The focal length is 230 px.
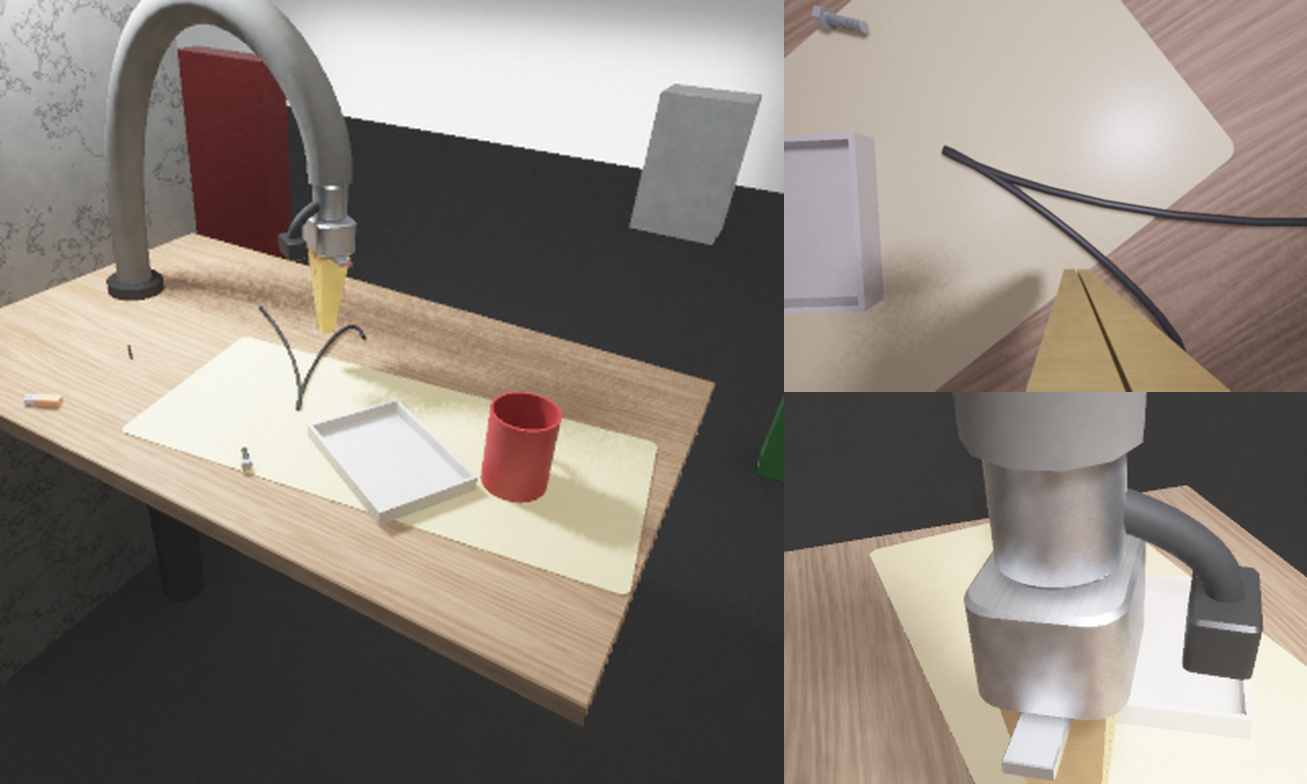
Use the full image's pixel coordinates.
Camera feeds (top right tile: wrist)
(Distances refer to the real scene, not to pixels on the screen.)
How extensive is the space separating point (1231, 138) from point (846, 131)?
29.5 cm

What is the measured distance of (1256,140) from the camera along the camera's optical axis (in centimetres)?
17.5

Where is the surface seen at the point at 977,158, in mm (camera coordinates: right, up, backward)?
(-52, 29, -176)

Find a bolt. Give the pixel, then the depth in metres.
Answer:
(837, 21), 0.166 metres

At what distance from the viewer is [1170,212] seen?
16.8cm

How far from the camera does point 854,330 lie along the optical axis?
0.181 m

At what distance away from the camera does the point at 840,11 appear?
17.5 cm

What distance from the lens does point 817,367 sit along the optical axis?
18.2cm

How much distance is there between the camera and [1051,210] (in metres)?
0.176

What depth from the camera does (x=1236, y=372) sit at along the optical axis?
179 millimetres

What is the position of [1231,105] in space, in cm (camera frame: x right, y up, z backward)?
(14.1, 6.9, -17.4)

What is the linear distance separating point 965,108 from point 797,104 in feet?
0.428

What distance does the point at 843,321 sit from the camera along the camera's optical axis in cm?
18.1

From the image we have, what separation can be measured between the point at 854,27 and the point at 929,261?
180mm

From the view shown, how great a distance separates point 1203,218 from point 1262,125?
8.6 centimetres
